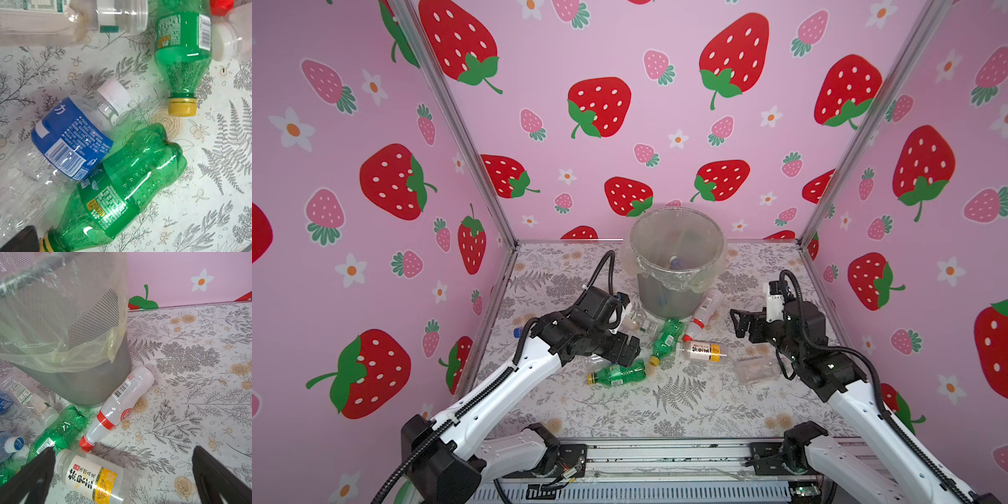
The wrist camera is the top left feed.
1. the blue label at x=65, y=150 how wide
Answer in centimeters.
6.1
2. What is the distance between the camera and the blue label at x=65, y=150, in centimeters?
19.4
